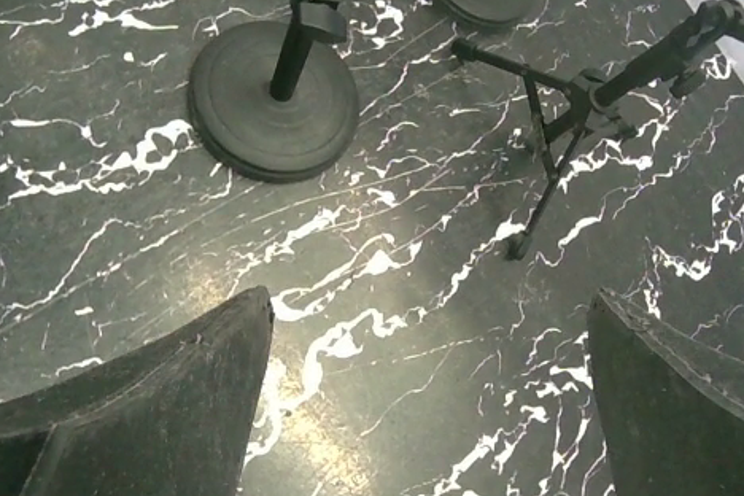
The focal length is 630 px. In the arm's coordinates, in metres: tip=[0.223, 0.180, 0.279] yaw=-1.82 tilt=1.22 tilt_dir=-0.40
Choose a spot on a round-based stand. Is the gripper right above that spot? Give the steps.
Round-based stand: pixel (275, 142)
Going straight down, the gripper lands at: (260, 380)
Offset right in the image: about -0.007 m, ignoring height (the point only appears right of the landing spot because of the viewpoint)
Offset up in the image: about 0.149 m
Image right, in the arm's axes = (cos(yaw), sin(yaw)) = (cos(-1.82), sin(-1.82)) = (-0.247, -0.969)
Image up, in the arm's axes = (-sin(yaw), cos(yaw)) = (0.969, -0.247)
Move = offset right * image right + offset up * image up = -0.007 * (-0.247, -0.969) + 0.149 * (0.969, -0.247) = (0.146, -0.030) m
Target = tip + move = (0.223, 0.180) + (0.146, -0.030) = (0.369, 0.150) m
Distance to move = sqrt(0.146^2 + (-0.030)^2) = 0.149 m
Lined up (within 0.02 m)? 0.149 >= 0.02, so no
